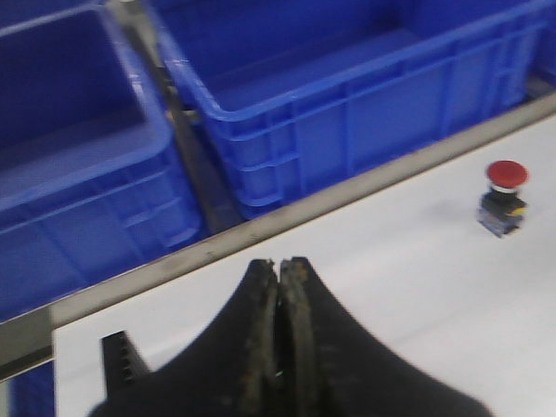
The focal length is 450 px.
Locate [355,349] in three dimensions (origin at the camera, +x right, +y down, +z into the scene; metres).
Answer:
(0.013, 0.023, 0.077)

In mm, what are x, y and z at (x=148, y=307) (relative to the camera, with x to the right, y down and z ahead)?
(-144, 110, 516)

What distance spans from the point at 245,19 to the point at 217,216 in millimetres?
336

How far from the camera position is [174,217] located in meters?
0.495

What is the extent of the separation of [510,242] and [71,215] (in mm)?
448

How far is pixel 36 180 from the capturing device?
63.4 cm

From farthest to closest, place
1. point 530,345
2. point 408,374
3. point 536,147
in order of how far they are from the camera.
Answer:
1. point 536,147
2. point 530,345
3. point 408,374

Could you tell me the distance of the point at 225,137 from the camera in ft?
1.481

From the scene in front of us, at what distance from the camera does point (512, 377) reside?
39.3 centimetres

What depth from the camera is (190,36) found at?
675 mm

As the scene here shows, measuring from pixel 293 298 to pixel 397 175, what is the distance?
0.513 meters

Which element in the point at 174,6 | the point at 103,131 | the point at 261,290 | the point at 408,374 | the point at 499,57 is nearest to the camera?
the point at 408,374

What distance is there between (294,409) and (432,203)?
0.504 metres

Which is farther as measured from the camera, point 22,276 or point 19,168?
point 19,168

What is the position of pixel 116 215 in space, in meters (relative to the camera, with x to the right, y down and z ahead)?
(-0.161, 0.007, 0.455)

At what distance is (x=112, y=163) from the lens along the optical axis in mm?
407

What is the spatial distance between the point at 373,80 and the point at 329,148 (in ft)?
0.292

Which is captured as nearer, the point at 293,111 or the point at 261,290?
the point at 261,290

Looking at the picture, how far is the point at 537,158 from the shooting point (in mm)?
581

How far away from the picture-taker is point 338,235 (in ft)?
1.789

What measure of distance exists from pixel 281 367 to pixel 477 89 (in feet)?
1.795

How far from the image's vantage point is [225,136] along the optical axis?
45.1 cm

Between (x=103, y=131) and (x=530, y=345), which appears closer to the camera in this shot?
(x=530, y=345)
